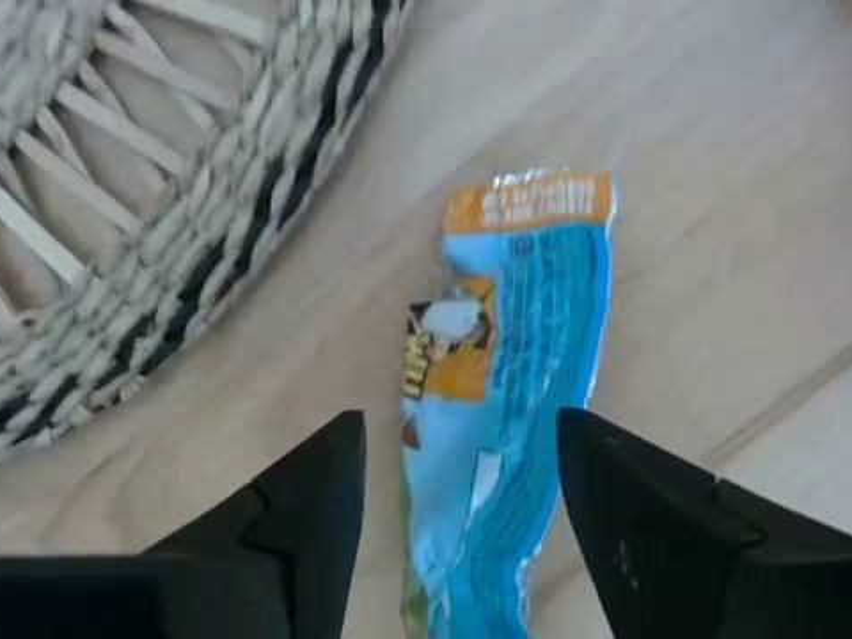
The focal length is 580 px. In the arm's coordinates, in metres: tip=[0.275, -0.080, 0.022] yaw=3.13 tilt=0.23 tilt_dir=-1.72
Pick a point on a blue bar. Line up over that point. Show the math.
Blue bar: pixel (512, 355)
Spot straight below the gripper: (446, 400)
Offset right in the image ≈ 0.014 m
Offset up in the image ≈ 0.010 m
Image right, in the arm's axes = (cos(yaw), sin(yaw)) = (cos(3.13), sin(3.13)) = (-1.000, 0.012)
Image up, in the arm's axes = (-sin(yaw), cos(yaw)) = (-0.012, -1.000)
Move = offset right · image right + offset up · image up = 0.014 · (-1.000, 0.012) + 0.010 · (-0.012, -1.000) = (-0.014, -0.010) m
New position = tip + move = (0.275, -0.080) + (-0.014, -0.010) = (0.261, -0.090) m
Distance to move = √((-0.014)² + (-0.010)²) = 0.017 m
Lined up before the move (within 0.02 m)? 0.017 < 0.02, so yes
